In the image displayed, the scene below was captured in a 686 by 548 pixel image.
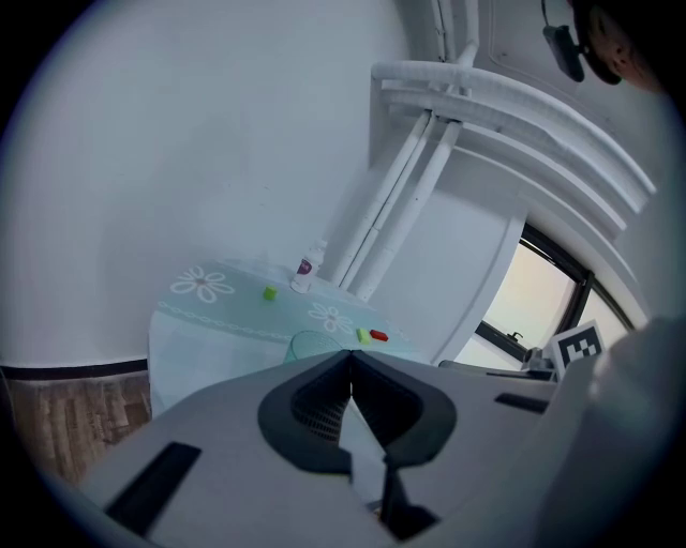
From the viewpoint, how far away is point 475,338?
970mm

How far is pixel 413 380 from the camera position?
66 millimetres

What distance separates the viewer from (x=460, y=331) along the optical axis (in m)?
0.806

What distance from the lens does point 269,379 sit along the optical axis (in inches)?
2.66

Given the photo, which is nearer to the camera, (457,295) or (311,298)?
(311,298)

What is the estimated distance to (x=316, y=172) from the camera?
30.52 inches

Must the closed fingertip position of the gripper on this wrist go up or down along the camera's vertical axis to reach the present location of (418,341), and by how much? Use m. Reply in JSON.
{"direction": "down", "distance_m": 0.364}

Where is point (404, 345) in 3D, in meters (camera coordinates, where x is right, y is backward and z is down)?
(0.226, -0.563, 0.271)

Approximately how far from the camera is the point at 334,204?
1.016 m

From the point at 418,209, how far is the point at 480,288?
1.911 ft

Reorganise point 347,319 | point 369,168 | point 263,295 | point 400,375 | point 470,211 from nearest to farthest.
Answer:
point 400,375, point 263,295, point 347,319, point 470,211, point 369,168

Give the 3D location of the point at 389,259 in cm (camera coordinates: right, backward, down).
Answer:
(23.1, -81.9, -7.5)

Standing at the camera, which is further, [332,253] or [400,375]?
[332,253]

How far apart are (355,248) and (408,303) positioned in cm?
45.9

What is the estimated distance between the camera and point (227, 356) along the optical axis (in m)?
0.197

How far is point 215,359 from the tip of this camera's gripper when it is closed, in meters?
0.218

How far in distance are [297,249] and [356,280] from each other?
409mm

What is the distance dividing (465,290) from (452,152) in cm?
94.2

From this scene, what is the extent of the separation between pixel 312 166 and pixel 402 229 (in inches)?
22.31

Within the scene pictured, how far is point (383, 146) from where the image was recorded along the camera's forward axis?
1042 mm

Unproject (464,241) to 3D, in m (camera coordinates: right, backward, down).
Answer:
(0.707, -0.821, -0.193)

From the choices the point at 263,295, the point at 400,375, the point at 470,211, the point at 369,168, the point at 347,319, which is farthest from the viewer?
the point at 369,168

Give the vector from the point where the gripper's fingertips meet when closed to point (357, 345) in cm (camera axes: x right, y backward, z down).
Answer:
(2.6, -30.7, 14.1)

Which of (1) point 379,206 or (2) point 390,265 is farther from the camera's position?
(2) point 390,265

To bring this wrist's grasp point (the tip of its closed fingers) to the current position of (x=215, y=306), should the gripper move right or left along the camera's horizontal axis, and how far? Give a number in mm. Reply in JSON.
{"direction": "left", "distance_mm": 267}

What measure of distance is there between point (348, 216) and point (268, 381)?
112.3 centimetres

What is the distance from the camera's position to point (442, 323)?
85.2 cm
